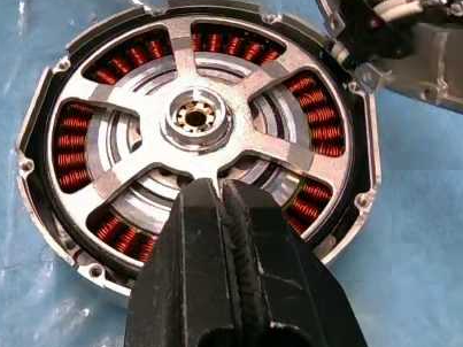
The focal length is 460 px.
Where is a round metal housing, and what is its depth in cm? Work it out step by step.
Location: (187, 91)
Edges: (21, 168), (374, 111)
Size in the image = sqrt((374 - 21)**2 + (168 - 111)**2) = 358 px
True size ~ 9.0 cm
Depth = focal length * true size / size in the image = 460 * 9.0 / 358 = 11.6 cm
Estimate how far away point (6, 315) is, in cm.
12.4
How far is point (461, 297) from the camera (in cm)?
12.0
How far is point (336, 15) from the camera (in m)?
0.12
